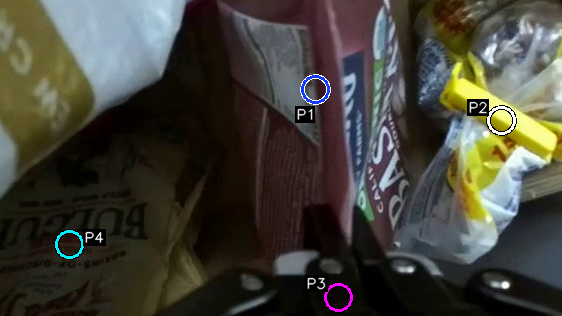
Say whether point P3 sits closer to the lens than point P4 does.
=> yes
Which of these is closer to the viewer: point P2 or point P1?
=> point P1
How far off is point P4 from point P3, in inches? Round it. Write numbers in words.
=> eight inches
